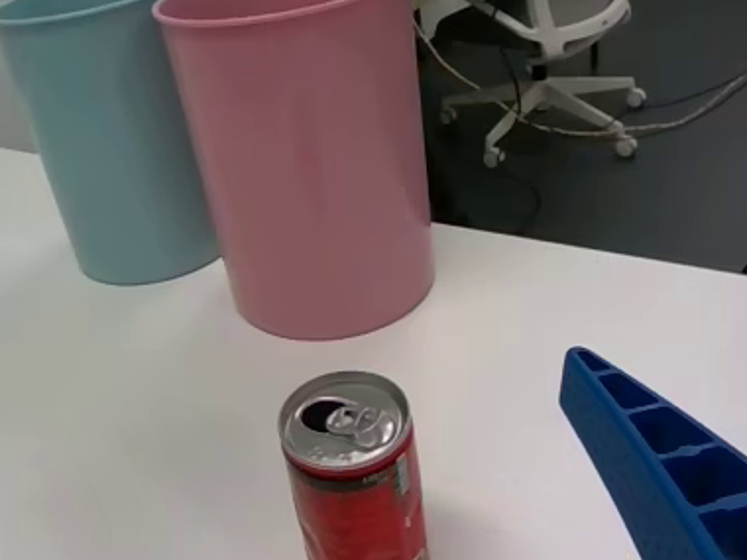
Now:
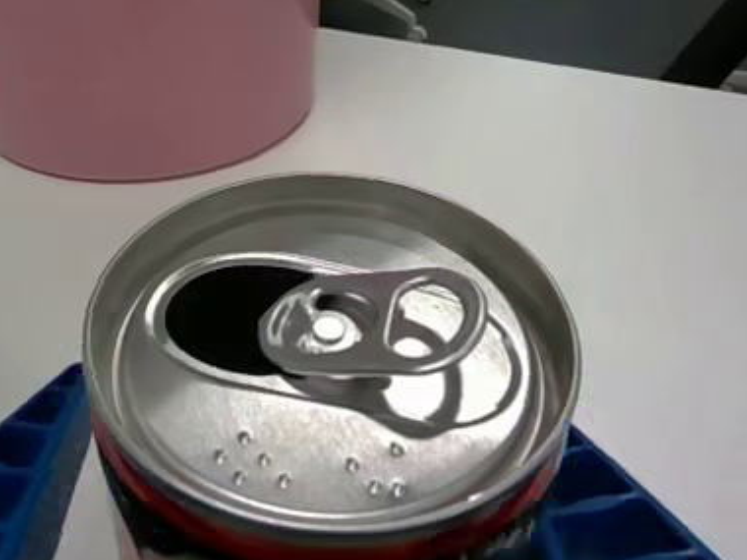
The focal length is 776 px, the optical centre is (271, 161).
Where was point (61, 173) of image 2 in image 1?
[282, 332]
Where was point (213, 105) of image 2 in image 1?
[362, 296]
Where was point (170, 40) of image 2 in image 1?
[335, 265]
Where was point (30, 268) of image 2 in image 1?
[266, 387]
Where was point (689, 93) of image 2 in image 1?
[692, 273]
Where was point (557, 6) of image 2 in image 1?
out of view
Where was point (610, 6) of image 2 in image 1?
out of view
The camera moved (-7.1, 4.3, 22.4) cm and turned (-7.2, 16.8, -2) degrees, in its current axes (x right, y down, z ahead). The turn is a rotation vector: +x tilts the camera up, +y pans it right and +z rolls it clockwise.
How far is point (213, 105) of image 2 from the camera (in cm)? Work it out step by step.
In image 1: (362, 296)
Lens distortion: small
With the camera's turn undone = (362, 296) rotated by (7.2, -16.8, 2) degrees = (130, 196)
Disparity in y = 196 - 105 = 91 px
Pixels from centre = 196 - 161 = 35 px
Depth = (focal length · move down - pixels from centre · move ahead) / disparity = (776 · 4.3 - 35 · 22.4) / 91 = (3336.8 - 784) / 91 = 2552.8 / 91 = 28.1 cm
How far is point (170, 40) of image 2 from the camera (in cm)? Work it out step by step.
In image 1: (335, 265)
Lens distortion: small
With the camera's turn undone = (335, 265) rotated by (7.2, -16.8, 2) degrees = (103, 165)
Disparity in y = 165 - 40 = 125 px
Pixels from centre = 165 - 161 = 4 px
Depth = (focal length · move down - pixels from centre · move ahead) / disparity = (776 · 4.3 - 4 · 22.4) / 125 = (3336.8 - 89.6) / 125 = 3247.2 / 125 = 26.0 cm
